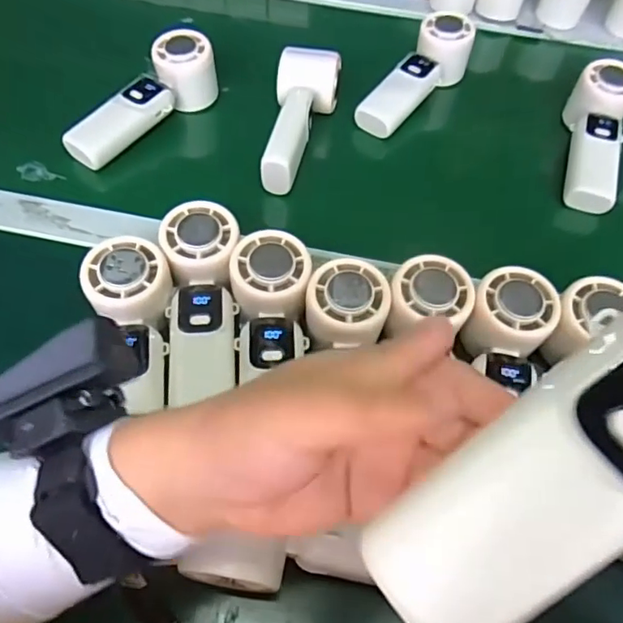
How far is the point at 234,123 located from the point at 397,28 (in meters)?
0.285

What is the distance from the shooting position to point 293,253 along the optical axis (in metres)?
0.375

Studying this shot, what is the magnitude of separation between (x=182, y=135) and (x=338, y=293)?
0.308 metres

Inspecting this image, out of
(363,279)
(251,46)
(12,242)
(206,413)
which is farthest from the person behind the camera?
(251,46)

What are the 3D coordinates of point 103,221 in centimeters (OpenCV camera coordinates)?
(-17.5, -7.5, 46.3)

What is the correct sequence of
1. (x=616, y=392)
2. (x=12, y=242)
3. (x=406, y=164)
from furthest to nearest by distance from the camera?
(x=406, y=164)
(x=12, y=242)
(x=616, y=392)

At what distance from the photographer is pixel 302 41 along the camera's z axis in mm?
754

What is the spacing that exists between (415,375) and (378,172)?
1098 mm

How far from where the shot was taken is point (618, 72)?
54.3 cm

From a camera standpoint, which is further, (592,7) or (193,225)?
(592,7)

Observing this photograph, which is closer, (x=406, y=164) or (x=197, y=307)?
(x=197, y=307)

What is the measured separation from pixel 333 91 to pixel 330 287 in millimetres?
256

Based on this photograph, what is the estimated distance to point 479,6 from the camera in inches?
26.30

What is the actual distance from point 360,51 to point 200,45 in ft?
0.996

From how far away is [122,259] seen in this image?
36.2 centimetres

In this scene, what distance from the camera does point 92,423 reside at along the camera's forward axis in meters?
0.220

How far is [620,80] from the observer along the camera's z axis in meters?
0.542

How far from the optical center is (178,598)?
0.312 metres

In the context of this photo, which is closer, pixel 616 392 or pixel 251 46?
pixel 616 392

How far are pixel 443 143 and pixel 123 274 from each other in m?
0.938

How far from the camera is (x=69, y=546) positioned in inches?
8.23

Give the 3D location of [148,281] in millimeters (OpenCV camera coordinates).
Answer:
(-108, -20, 363)

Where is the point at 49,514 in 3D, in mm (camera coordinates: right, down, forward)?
(-98, 76, 205)
